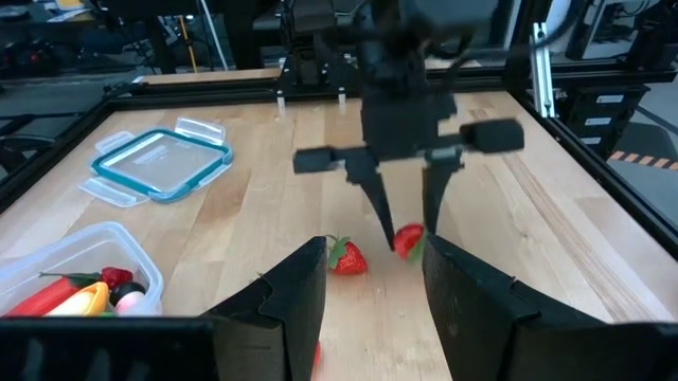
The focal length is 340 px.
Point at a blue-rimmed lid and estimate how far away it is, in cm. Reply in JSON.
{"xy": [165, 163], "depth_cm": 46.1}
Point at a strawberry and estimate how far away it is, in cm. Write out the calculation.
Pixel: (346, 262)
Edges: (347, 237), (348, 274)
Apparent size = sqrt((348 - 347)**2 + (274 - 237)**2) = 37 px
True size ~ 3.3 cm
Depth = focal length * true size / apparent size = 340 * 3.3 / 37 = 30.3 cm
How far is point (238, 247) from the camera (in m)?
0.346
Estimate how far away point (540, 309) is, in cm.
6.2
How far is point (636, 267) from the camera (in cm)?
30.9
